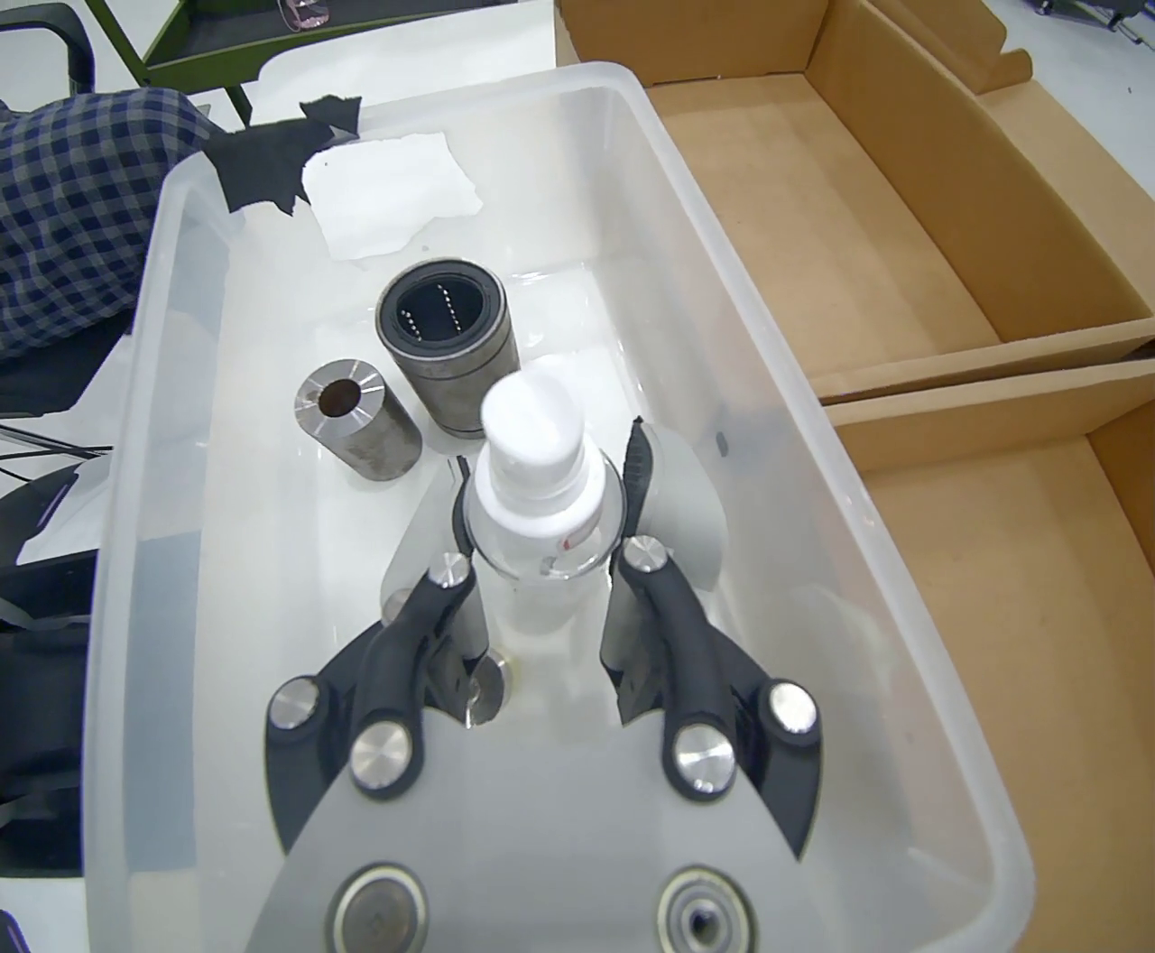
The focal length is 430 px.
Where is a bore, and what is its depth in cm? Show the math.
Location: (355, 420)
Endpoints: (309, 376), (417, 460)
Apparent span = sqrt((417 - 309)^2 + (460 - 376)^2) = 137 px
Real span ≈ 5.8 cm
Depth = focal length * real span / apparent span = 430 * 5.8 / 137 = 18.2 cm
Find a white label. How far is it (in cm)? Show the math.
Location: (386, 196)
Endpoints: (317, 219), (456, 160)
Apparent span = sqrt((456 - 317)^2 + (219 - 160)^2) = 151 px
Real span ≈ 7.0 cm
Depth = focal length * real span / apparent span = 430 * 7.0 / 151 = 19.9 cm
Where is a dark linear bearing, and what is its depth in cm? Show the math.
Location: (448, 342)
Endpoints: (406, 377), (508, 309)
Apparent span = sqrt((508 - 406)^2 + (377 - 309)^2) = 123 px
Real span ≈ 4.7 cm
Depth = focal length * real span / apparent span = 430 * 4.7 / 123 = 16.4 cm
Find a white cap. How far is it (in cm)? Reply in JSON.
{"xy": [532, 415], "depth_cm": 7.6}
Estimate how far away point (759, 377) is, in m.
0.124
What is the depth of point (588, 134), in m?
0.190
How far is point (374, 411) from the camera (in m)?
0.170
